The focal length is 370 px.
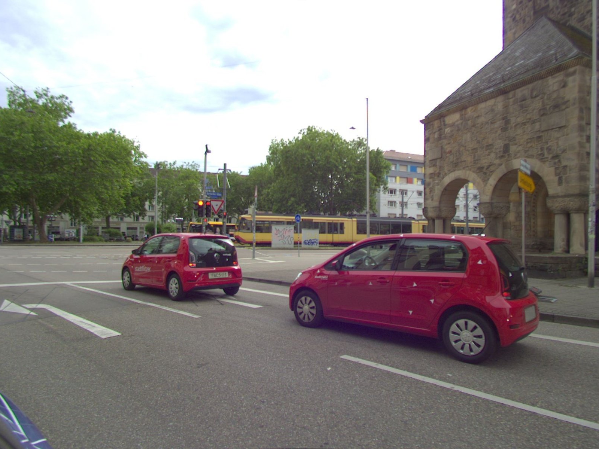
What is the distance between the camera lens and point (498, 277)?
13.3 feet

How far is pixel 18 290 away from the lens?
30.5ft

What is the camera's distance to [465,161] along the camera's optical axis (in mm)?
15550

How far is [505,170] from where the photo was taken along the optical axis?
13.9m

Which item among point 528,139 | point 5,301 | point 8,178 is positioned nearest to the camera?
point 5,301

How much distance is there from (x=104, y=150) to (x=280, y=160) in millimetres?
32897

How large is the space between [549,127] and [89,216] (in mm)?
65326

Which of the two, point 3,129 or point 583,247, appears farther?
point 3,129

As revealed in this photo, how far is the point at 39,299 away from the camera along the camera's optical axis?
7.98 m

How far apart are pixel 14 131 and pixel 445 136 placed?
51647mm

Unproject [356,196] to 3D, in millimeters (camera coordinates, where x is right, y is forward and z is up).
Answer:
(9633, 62403, 4547)

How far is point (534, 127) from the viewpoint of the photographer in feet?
42.2

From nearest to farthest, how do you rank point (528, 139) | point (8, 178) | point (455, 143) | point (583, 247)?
point (583, 247), point (528, 139), point (455, 143), point (8, 178)

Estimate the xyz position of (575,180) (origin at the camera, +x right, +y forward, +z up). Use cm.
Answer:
(867, 1157, 135)

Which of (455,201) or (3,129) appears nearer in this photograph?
(455,201)

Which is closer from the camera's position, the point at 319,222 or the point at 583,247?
the point at 583,247

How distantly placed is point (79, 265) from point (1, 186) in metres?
38.3

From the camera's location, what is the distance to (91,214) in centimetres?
6213

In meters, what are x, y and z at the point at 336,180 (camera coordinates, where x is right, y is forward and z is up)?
(7.36, 73.06, 8.34)

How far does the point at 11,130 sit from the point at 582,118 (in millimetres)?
57602

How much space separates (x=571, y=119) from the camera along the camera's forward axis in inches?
461

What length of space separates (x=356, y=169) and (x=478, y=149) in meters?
50.1

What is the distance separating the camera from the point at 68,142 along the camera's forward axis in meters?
51.3
